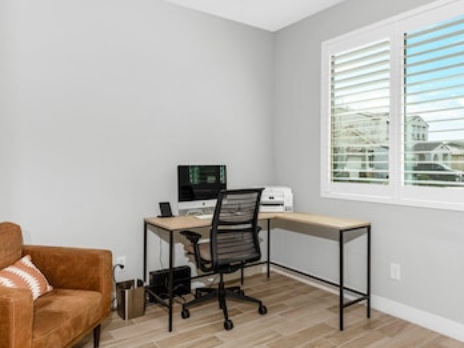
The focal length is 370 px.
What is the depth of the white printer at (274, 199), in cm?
374.6
